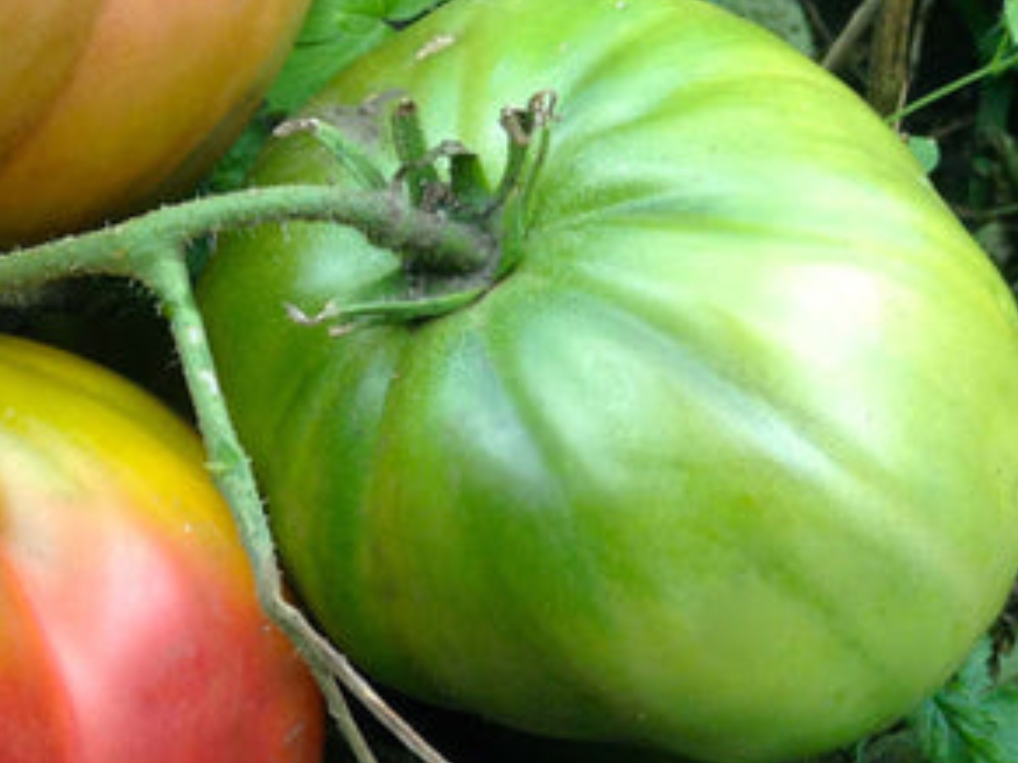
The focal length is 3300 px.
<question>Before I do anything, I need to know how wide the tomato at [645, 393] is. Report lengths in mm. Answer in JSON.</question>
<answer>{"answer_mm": 94}</answer>
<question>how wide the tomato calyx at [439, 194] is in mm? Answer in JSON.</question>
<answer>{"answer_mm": 35}</answer>
